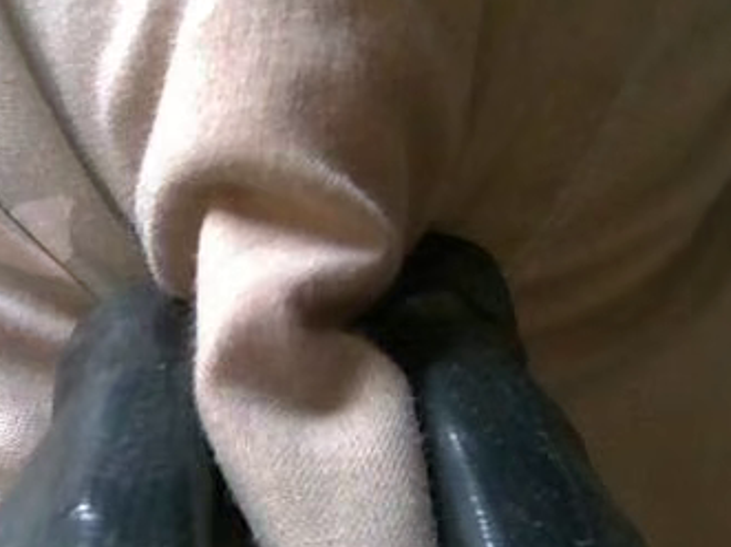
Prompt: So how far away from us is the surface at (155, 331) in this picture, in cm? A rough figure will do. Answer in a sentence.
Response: I'd estimate 7cm.

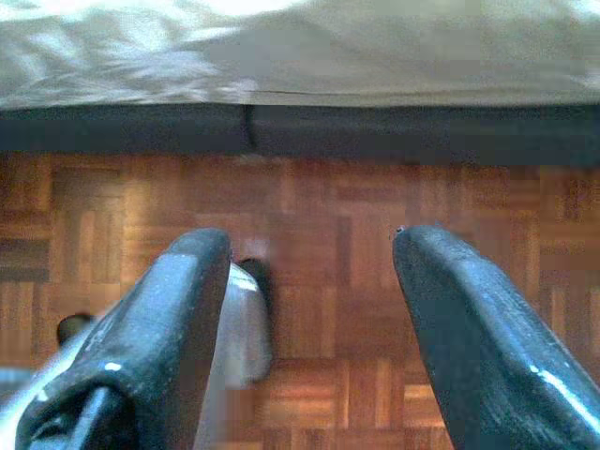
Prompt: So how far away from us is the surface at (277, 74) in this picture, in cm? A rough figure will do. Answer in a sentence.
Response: I'd estimate 41cm.

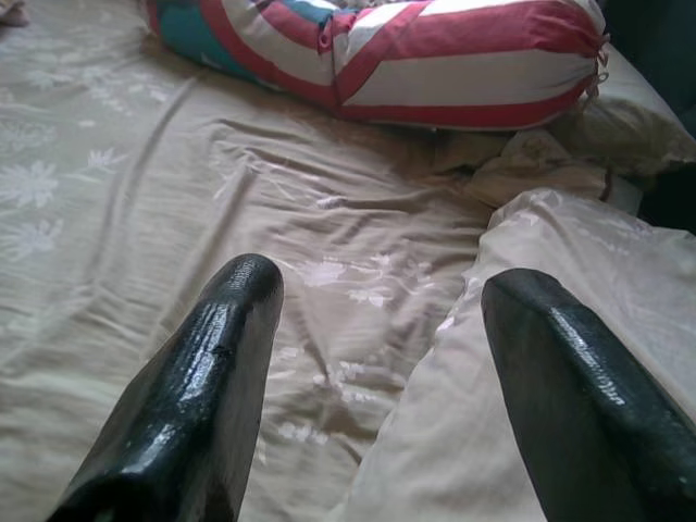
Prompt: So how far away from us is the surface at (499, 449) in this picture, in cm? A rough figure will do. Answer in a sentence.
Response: I'd estimate 30cm.

